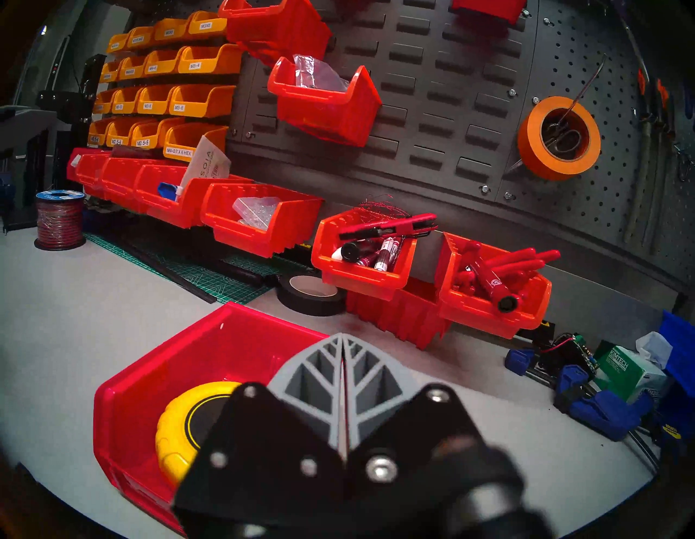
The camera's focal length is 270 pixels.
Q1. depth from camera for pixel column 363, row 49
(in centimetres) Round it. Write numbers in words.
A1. Thirty-eight centimetres.

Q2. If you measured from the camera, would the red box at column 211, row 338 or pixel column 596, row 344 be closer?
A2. The red box at column 211, row 338.

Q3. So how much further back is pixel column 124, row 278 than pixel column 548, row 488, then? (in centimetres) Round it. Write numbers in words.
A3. Seventeen centimetres.

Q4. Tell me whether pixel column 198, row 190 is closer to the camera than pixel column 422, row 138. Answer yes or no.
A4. Yes.

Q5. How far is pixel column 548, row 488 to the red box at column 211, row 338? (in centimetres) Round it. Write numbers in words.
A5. Thirty-one centimetres.

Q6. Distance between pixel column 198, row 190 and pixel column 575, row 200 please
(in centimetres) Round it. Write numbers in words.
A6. Fifty-five centimetres.

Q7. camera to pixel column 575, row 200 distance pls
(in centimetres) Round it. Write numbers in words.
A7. Thirty-five centimetres.

